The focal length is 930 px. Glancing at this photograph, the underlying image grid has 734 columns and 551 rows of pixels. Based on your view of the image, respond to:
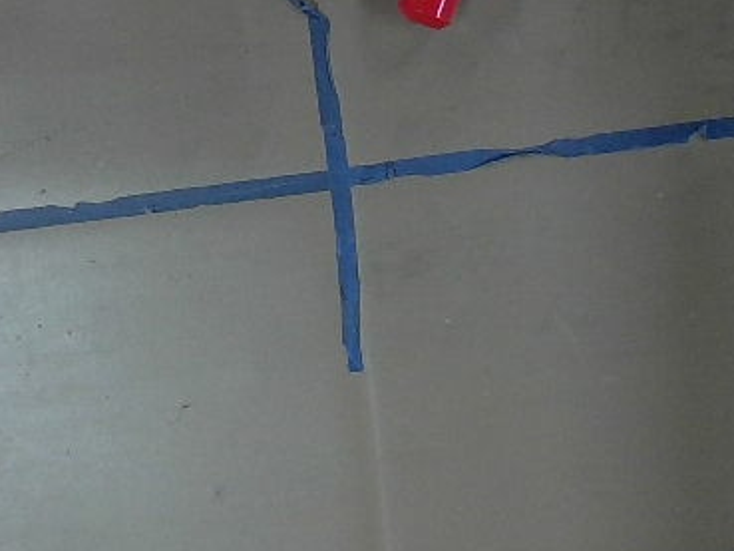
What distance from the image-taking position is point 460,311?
48.4 centimetres

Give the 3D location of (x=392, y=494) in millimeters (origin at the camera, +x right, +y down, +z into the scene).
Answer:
(14, 118, 505)

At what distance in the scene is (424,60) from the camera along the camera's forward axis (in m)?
0.452

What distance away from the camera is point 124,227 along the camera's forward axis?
1.496 ft

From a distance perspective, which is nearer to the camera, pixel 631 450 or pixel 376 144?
pixel 376 144

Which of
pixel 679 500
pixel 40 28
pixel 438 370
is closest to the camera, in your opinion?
pixel 40 28

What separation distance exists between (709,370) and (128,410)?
306 millimetres

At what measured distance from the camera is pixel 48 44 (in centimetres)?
43.1

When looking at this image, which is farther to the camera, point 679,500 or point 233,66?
point 679,500

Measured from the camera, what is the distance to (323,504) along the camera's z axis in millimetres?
502

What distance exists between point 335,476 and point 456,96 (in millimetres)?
209

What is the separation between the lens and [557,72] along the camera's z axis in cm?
46.0

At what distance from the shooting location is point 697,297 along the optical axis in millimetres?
495

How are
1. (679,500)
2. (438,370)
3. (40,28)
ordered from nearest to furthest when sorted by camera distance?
(40,28)
(438,370)
(679,500)

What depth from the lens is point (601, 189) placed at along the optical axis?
18.75 inches

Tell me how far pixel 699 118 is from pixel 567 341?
0.128 m

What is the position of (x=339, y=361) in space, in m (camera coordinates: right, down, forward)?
(-0.015, 0.045, 0.484)

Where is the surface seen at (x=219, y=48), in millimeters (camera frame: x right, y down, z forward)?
(-71, -109, 440)

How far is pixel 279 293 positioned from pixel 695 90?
0.227 m

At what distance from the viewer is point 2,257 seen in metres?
0.453

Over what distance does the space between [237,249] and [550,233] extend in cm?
15.8

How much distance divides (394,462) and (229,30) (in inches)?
9.45

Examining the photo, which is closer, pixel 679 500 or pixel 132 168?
pixel 132 168
